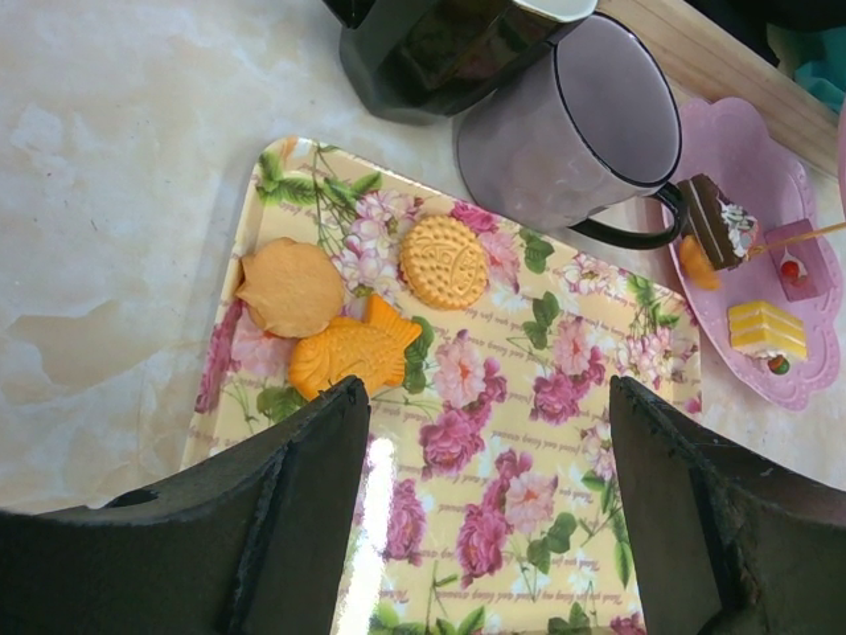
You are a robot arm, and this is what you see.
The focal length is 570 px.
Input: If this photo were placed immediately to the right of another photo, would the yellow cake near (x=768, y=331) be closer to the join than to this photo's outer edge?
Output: no
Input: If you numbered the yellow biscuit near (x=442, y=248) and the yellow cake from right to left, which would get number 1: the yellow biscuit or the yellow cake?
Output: the yellow cake
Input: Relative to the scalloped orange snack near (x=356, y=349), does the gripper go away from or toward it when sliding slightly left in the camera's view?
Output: toward
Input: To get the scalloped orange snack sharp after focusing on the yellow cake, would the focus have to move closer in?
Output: yes
